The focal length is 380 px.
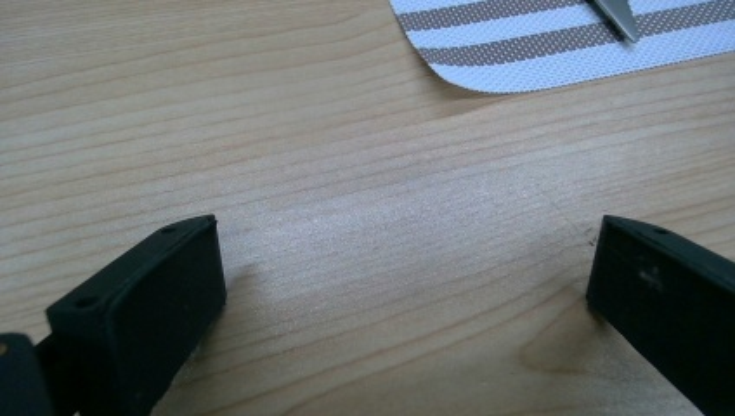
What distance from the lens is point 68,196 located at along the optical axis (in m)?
0.109

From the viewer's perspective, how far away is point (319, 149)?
117 mm

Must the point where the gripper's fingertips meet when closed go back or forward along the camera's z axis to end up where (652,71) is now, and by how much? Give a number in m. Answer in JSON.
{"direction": "forward", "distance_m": 0.018}

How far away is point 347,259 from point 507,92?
7.8cm

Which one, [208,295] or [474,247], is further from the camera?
[474,247]

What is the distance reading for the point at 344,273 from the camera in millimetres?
99

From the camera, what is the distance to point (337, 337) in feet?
0.303

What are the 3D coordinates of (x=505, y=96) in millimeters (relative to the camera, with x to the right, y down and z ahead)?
(46, -38, 126)

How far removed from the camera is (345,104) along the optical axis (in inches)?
4.90

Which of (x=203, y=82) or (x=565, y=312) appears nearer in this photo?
(x=565, y=312)

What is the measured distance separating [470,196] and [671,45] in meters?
0.102

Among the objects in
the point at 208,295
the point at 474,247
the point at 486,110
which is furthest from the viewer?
the point at 486,110

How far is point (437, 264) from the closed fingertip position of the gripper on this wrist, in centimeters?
1.7

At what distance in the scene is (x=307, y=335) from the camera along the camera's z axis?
92mm

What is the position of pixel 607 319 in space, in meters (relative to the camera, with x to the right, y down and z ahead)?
(0.057, 0.026, 0.089)

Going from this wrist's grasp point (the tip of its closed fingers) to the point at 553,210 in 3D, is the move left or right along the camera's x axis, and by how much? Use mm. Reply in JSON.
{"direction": "right", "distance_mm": 44}

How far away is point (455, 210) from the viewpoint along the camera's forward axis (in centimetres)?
10.8

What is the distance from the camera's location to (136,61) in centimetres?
13.3

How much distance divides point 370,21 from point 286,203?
0.267 ft

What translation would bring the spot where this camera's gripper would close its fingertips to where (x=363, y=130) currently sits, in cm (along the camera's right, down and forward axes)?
(-1.1, -3.2, 0.6)

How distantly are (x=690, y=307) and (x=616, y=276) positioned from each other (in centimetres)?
1.6

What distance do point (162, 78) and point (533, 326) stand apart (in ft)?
0.458

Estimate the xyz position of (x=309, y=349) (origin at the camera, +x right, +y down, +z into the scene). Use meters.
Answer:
(-0.014, 0.034, 0.091)

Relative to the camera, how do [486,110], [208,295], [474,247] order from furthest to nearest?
[486,110], [474,247], [208,295]

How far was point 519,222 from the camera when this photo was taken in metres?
0.106

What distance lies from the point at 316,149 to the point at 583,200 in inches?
3.18
